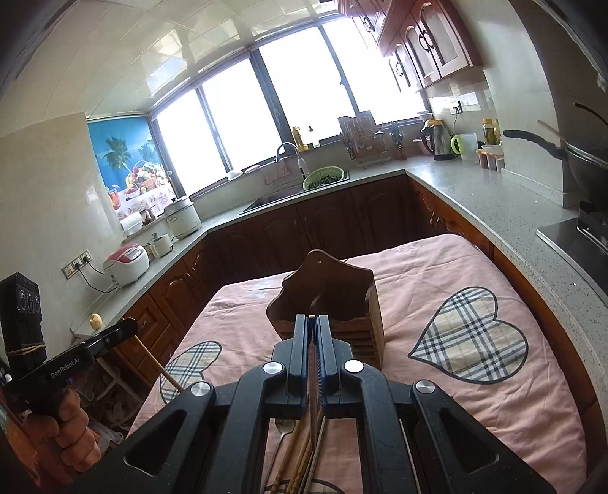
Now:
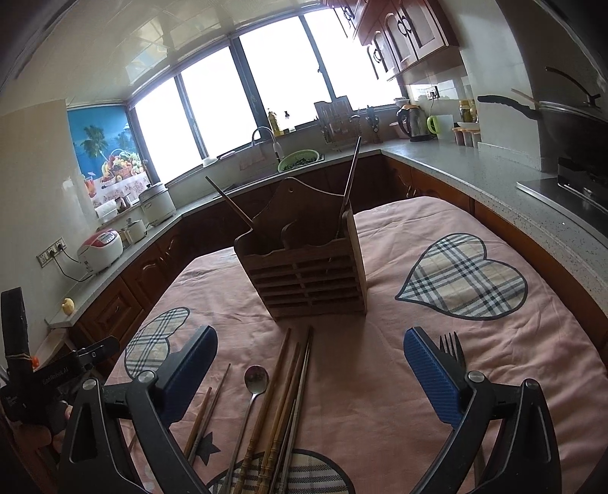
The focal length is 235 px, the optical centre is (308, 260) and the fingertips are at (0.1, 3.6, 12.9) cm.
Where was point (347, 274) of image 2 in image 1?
[366, 342]
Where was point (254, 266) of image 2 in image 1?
[285, 329]
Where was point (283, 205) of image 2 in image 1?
[312, 273]
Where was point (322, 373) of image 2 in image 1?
[339, 421]
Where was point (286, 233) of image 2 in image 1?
[315, 307]
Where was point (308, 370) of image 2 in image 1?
[328, 418]
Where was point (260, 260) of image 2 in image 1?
[290, 326]
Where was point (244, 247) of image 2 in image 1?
[276, 313]
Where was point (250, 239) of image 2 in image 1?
[281, 304]
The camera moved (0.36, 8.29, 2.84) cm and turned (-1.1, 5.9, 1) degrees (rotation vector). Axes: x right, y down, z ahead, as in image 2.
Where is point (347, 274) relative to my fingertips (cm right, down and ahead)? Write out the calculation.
Same point in image 1: (366, 342)
Lens distortion: too large to triangulate
Depth: about 25.9 cm
Right of the camera = (x - centre x) * depth / focal length = (347 - 308) * 25.9 / 235 = 4.3 cm
Down from the camera = (y - centre y) * depth / focal length = (274 - 260) * 25.9 / 235 = 1.5 cm
Offset = (right, down, depth) - fingertips = (4.3, 1.5, 25.9) - (0.1, 3.6, 12.9) = (4.2, -2.1, 13.0) cm
Between the fingers? no
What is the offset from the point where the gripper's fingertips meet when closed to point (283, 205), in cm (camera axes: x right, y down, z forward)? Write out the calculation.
Same point in image 1: (312, 273)
Lens distortion: small
Without the rotation = (312, 273) rotated by (1.1, -5.9, -1) degrees = (288, 269)
Shift in y = 269 - 205 = 64 px
Pixels from centre = 269 - 260 = 9 px
Depth = (focal length * move down - pixels from centre * move ahead) / shift = (235 * 8.29 - 9 * 2.84) / 64 = (1948.15 - 25.56) / 64 = 1922.59 / 64 = 30.0 cm
Right of the camera: about -3.3 cm
Down from the camera: about -7.2 cm
Offset = (right, down, depth) - fingertips = (-3.3, -7.2, 30.0) - (0.1, 3.6, 12.9) = (-3.4, -10.8, 17.1) cm
Between the fingers? no
